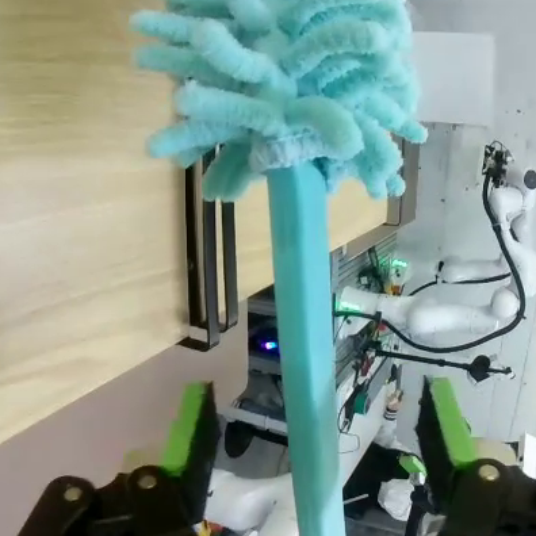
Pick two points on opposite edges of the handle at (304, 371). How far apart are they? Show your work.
Physical size ≈ 1.4 cm
Edges: (281, 373), (335, 370)
Size in the image = √((335 - 281)² + (373 - 370)²) = 54 px
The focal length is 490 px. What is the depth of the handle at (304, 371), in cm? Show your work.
Distance from the camera = focal length × physical size / size in the image = 490 × 1.4 / 54 = 12.7 cm
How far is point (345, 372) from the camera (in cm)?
215.6
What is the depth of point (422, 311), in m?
1.859
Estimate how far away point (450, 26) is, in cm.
289.9
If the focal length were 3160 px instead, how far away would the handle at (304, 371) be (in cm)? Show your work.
Distance from the camera = focal length × physical size / size in the image = 3160 × 1.4 / 54 = 81.9 cm
